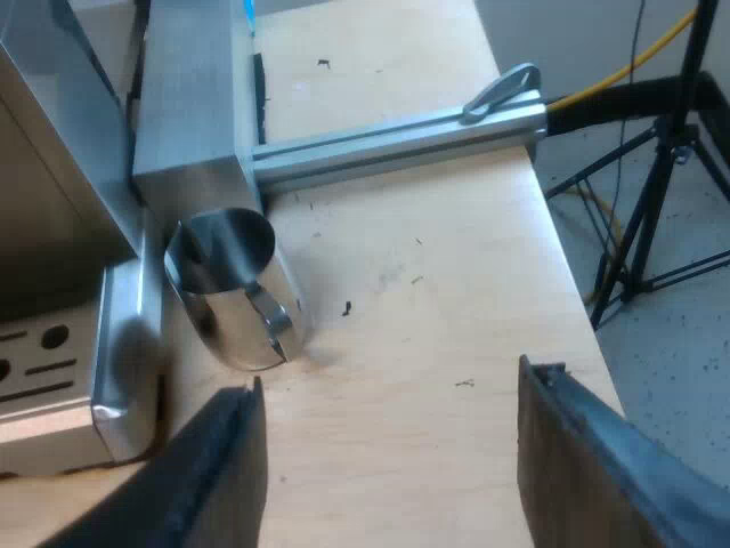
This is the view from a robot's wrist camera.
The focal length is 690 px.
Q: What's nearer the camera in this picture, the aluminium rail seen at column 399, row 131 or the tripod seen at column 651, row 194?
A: The closer one is the aluminium rail.
